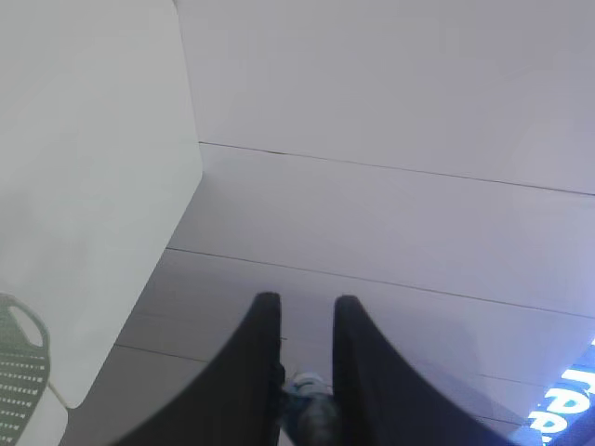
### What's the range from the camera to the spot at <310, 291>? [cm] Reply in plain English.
The estimated depth of the spot at <310, 291> from the camera is 139.7 cm.

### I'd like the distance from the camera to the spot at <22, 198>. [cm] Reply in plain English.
The distance between the lens and the spot at <22, 198> is 53.9 cm.

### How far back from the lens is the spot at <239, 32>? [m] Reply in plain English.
The spot at <239, 32> lies at roughly 0.887 m from the camera.

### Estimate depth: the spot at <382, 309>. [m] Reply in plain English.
In this image, the depth of the spot at <382, 309> is roughly 1.391 m.

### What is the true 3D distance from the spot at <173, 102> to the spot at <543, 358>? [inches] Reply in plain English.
The segment joining the spot at <173, 102> and the spot at <543, 358> has a length of 51.1 in.

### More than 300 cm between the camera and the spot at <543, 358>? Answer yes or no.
No

